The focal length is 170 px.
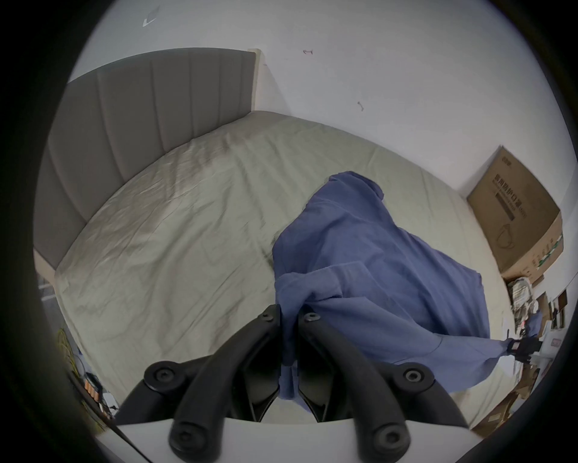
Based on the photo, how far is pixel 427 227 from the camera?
388mm

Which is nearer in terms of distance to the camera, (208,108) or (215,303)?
(215,303)

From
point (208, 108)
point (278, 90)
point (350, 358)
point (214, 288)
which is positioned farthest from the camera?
point (278, 90)

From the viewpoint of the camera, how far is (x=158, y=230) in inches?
10.08

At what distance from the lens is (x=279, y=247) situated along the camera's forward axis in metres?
0.260

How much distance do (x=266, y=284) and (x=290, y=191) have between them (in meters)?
0.216

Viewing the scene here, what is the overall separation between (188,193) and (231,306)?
25.7 cm

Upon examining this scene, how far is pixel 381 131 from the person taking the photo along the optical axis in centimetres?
72.1

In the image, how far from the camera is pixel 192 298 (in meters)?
0.202

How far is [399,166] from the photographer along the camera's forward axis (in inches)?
24.57

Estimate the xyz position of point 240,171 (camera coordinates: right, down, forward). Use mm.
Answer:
(-121, -149, 392)

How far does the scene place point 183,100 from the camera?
14.85 inches

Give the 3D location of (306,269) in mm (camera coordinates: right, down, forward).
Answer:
(25, 55, 248)

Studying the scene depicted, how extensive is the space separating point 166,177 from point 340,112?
854 millimetres

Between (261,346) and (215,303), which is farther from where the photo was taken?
(215,303)

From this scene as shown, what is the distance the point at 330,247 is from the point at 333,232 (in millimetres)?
30

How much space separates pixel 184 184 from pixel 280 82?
811mm

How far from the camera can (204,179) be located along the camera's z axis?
356mm

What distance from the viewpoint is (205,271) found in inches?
9.06

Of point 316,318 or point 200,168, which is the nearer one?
point 316,318

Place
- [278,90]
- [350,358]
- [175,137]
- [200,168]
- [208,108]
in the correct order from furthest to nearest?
[278,90], [208,108], [175,137], [200,168], [350,358]

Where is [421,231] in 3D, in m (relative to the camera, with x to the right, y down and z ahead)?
(0.353, -0.001, 0.370)

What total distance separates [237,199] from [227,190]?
0.124ft
